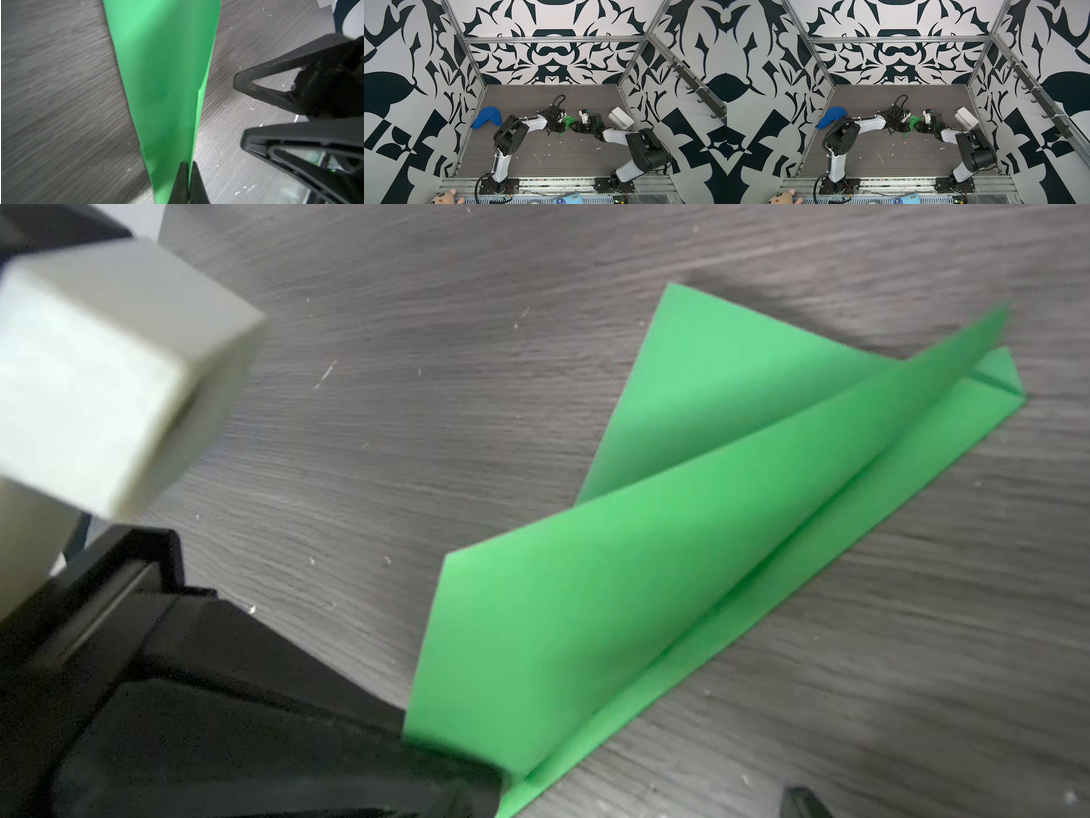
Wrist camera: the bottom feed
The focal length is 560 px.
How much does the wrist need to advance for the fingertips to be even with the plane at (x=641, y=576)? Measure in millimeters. about 28 millimeters
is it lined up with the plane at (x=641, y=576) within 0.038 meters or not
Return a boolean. true
